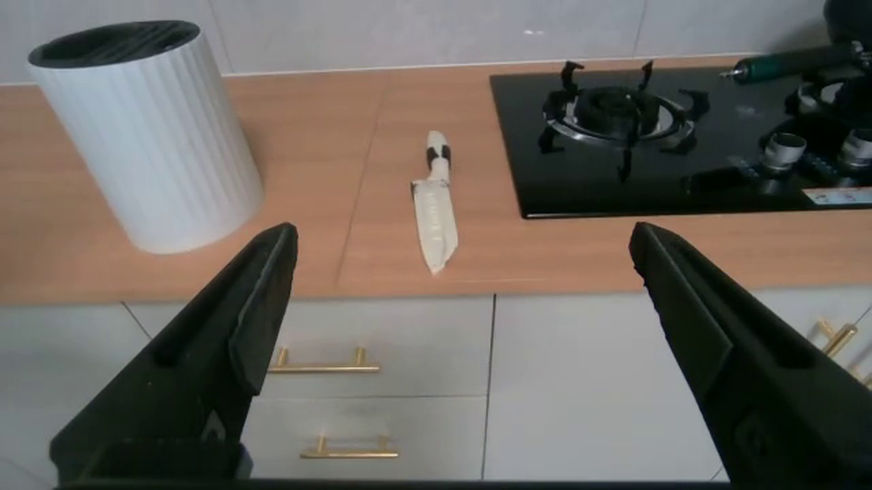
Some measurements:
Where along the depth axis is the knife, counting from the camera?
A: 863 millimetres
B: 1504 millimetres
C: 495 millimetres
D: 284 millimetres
C: 495 millimetres
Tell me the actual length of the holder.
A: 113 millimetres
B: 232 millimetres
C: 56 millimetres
B: 232 millimetres
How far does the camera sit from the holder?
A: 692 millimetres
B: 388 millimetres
B: 388 millimetres
